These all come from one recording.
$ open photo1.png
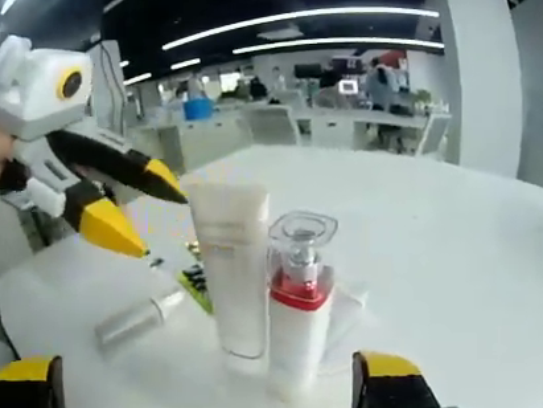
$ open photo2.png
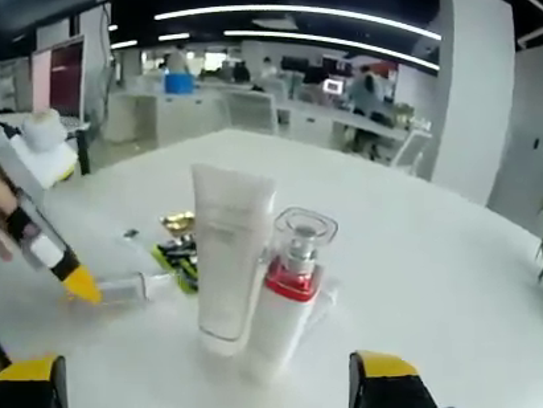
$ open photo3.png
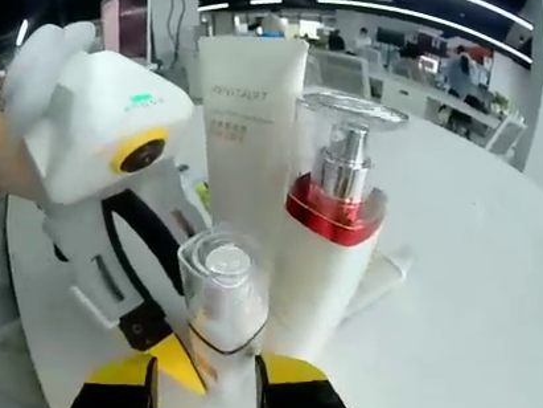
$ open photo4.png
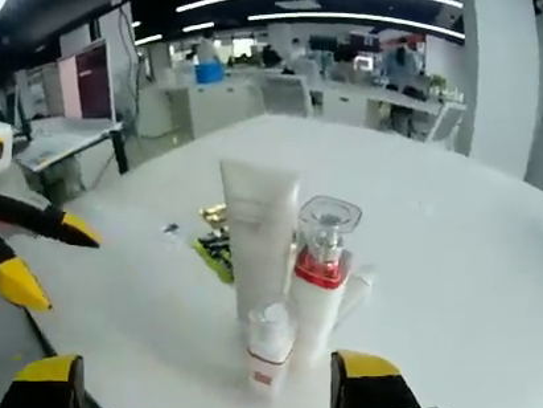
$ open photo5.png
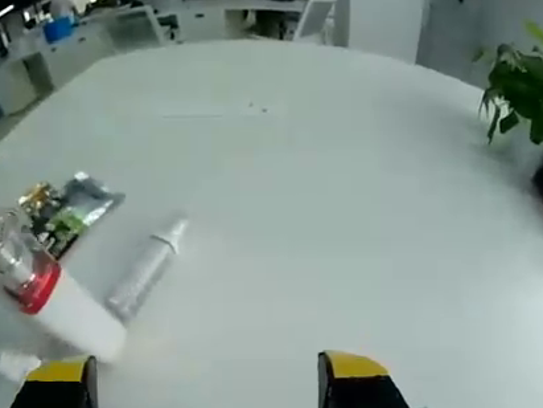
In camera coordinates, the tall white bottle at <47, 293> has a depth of 110 millimeters.
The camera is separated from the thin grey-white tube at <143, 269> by 232 millimeters.
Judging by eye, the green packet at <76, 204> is 315 millimeters from the camera.
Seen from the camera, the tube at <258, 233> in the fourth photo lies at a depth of 209 millimeters.
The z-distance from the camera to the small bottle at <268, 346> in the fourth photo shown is 168 millimeters.
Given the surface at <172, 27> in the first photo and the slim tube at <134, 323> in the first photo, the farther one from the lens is the surface at <172, 27> in the first photo.
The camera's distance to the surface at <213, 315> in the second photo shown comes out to 228 millimeters.
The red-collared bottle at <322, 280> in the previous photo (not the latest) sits 186 millimeters from the camera.
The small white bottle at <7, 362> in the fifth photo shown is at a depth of 86 millimeters.
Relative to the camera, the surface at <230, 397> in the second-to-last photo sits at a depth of 213 millimeters.
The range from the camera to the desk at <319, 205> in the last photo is 333 millimeters.
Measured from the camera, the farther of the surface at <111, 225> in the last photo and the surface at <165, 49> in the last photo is the surface at <165, 49> in the last photo.
